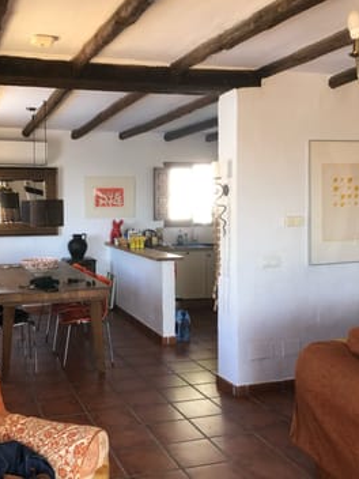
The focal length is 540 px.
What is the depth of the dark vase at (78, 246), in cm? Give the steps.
Edges: (77, 233), (77, 262)
Real span ≈ 38.0 cm
Span in the image = 262 - 233 = 29 px
Distance from the camera = focal length × real span / span in the image = 540 × 38.0 / 29 = 707.6 cm
